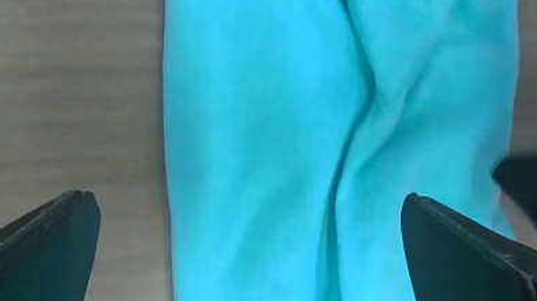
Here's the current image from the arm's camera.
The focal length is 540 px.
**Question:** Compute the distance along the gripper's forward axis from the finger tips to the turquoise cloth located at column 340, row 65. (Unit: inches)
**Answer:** 4.1 in more.

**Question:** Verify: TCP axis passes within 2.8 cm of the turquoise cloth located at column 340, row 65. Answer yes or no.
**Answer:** no

